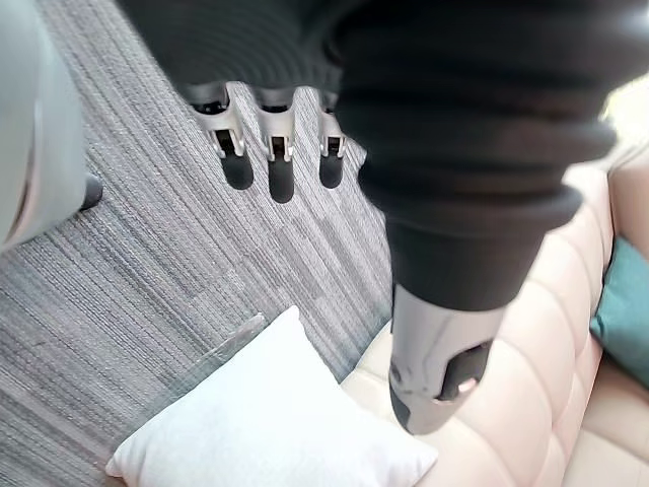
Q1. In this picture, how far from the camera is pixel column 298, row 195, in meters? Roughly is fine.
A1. It's about 0.69 m away.

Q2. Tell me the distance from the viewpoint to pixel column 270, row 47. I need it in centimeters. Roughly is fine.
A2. Depth: 6 cm.

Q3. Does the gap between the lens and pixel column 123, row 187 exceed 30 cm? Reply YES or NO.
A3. YES

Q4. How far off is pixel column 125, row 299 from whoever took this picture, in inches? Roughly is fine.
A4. The depth is 20 in.

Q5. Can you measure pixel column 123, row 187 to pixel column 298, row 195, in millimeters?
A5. Best guess: 327 mm.

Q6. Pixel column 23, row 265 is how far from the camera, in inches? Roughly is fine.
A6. 17 in.

